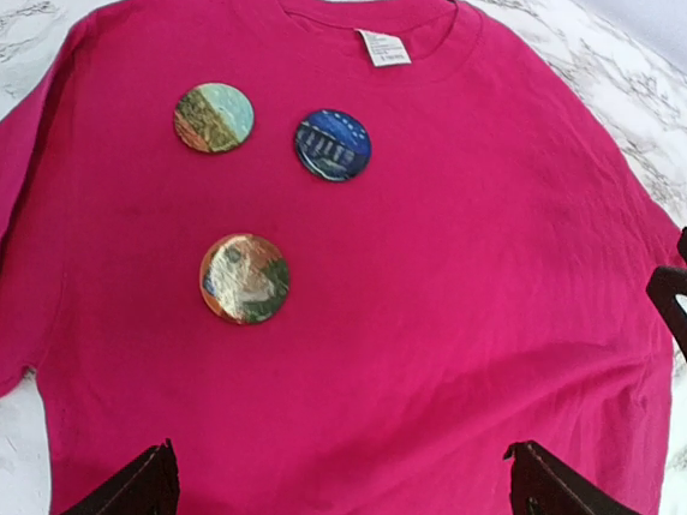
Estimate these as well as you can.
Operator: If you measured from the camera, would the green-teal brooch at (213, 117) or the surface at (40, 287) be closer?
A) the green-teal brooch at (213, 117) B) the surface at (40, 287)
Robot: B
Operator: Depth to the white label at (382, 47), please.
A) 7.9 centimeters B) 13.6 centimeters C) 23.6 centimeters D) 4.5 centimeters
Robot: C
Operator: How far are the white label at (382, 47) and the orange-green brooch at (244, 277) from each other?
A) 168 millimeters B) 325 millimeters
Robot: A
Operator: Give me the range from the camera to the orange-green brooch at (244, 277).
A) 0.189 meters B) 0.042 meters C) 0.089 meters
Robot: A
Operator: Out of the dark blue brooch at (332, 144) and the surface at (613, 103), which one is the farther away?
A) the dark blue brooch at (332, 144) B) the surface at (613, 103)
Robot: B
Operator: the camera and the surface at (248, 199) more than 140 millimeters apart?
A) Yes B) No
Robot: A
